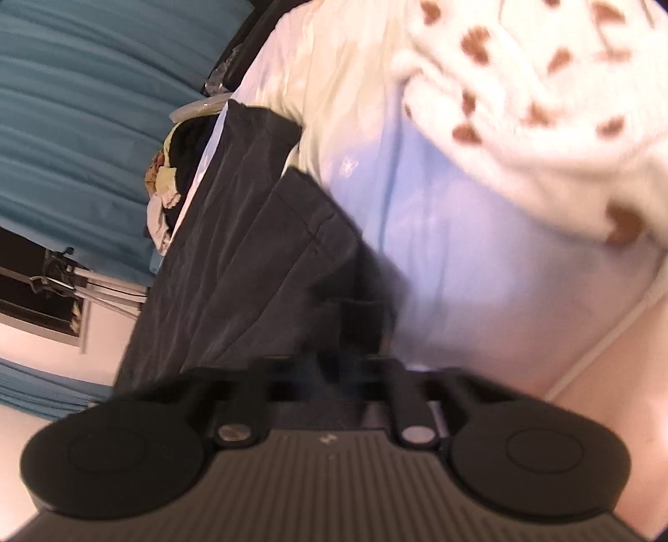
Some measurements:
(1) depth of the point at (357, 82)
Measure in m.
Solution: The depth is 0.26 m.
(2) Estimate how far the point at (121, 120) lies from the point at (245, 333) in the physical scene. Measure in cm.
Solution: I'd say 152 cm.
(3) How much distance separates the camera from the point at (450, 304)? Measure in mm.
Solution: The point at (450, 304) sits about 158 mm away.
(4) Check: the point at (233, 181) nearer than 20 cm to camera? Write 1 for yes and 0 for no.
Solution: 0
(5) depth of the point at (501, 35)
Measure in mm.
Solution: Close to 116 mm.
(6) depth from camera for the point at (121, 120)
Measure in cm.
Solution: Close to 115 cm.
